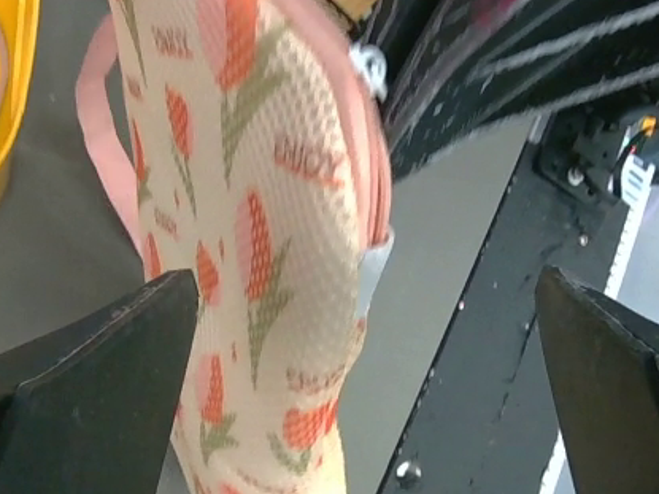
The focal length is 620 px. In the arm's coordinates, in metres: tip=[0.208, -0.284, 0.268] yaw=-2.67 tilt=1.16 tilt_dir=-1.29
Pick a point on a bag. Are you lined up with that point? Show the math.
Bag: pixel (256, 221)
Where the gripper would land if lowered straight down: (363, 285)
Offset right in the picture ≈ -0.026 m
Offset up in the picture ≈ 0.013 m
Picture right, in the arm's axes = (cos(yaw), sin(yaw)) = (cos(-2.67), sin(-2.67)) = (-0.891, -0.454)
Picture up, in the arm's axes = (-sin(yaw), cos(yaw)) = (0.454, -0.891)
Move = offset right × picture right + offset up × picture up = -0.026 × (-0.891, -0.454) + 0.013 × (0.454, -0.891) = (0.029, 0.000) m
Target = tip + move = (0.208, -0.284) + (0.029, 0.000) = (0.237, -0.284) m
Distance to move = √(0.029² + 0.000²) = 0.029 m
Lined up (within 0.02 m)? 0.029 ≥ 0.02, so no
